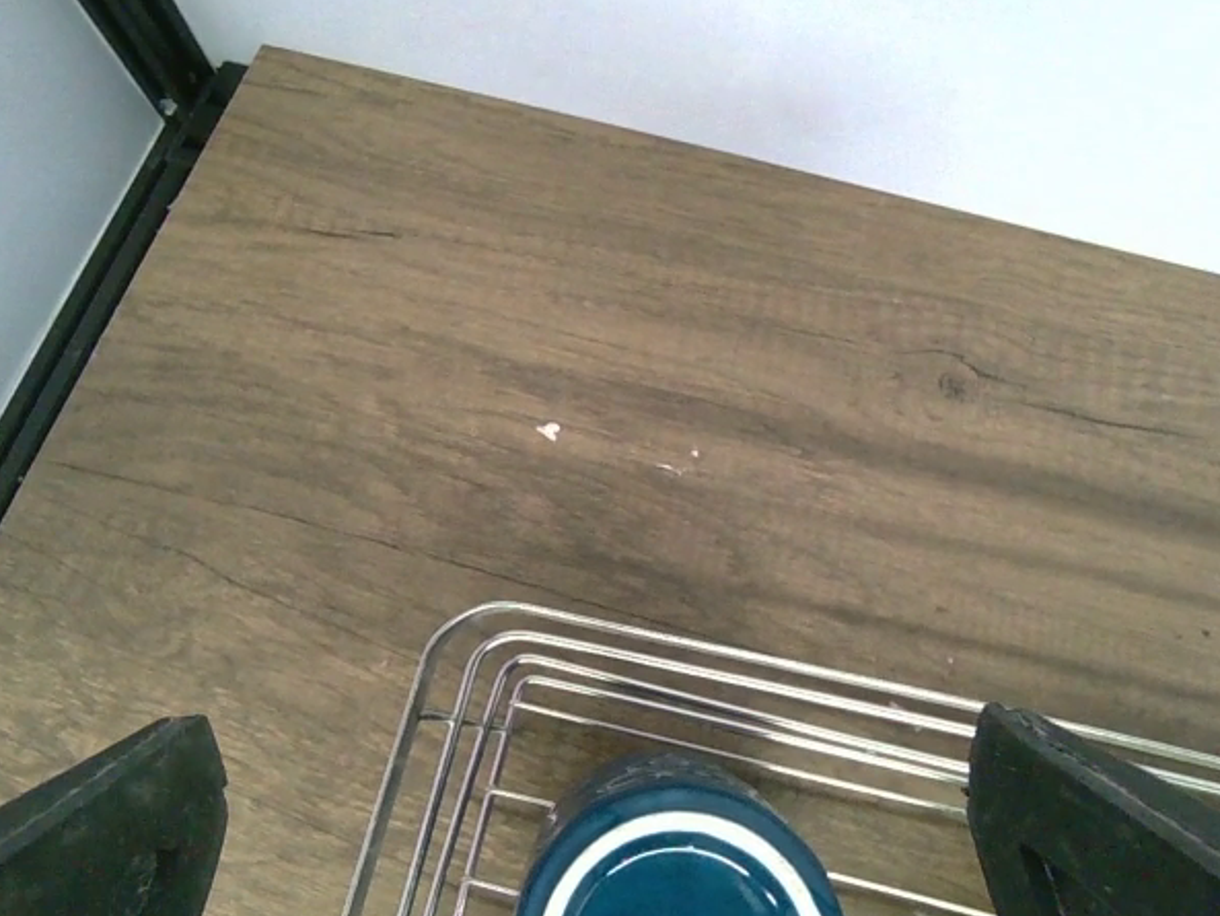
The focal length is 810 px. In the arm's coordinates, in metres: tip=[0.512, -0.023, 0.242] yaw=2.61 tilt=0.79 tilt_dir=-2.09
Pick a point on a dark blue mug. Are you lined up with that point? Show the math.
Dark blue mug: at (661, 857)
Going straight down, the gripper lands at: (601, 766)
Gap right in the picture ≈ 0.015 m
Gap up in the picture ≈ -0.021 m
Picture right, in the arm's axes = (cos(yaw), sin(yaw)) = (cos(2.61), sin(2.61)) = (-0.862, 0.507)
Picture up, in the arm's axes = (-sin(yaw), cos(yaw)) = (-0.507, -0.862)
Move = gap right × picture right + gap up × picture up = 0.015 × (-0.862, 0.507) + (-0.021) × (-0.507, -0.862) = (-0.002, 0.026) m
Goal = tip + move = (0.512, -0.023) + (-0.002, 0.026) = (0.510, 0.003) m
Distance to move = √((-0.002)² + 0.026²) = 0.026 m
Lined up (within 0.02 m)? 0.026 ≥ 0.02, so no
